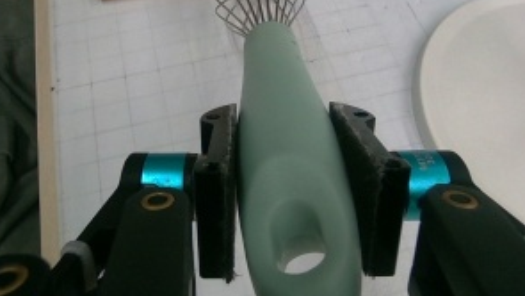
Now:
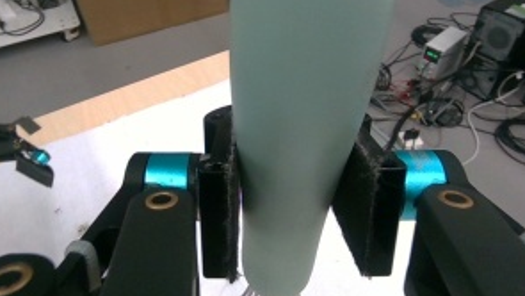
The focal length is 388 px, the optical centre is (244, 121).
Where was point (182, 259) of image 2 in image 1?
on the gripper
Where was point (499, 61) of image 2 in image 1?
out of view
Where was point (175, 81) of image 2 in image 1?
out of view
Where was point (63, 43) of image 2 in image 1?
out of view
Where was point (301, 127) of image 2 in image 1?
moved
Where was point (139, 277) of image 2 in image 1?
on the gripper
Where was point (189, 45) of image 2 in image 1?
out of view
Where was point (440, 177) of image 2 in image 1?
on the gripper
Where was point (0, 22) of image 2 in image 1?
out of view
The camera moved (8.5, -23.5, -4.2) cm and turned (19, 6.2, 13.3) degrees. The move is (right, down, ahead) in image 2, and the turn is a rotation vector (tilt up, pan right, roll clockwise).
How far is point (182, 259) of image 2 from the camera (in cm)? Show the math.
Match in image 1: it moves with the camera, so can't triangulate
Depth ≈ 5.5 cm
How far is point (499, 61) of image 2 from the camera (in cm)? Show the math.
Match in image 1: out of view, so can't triangulate
Depth ≈ 141.8 cm
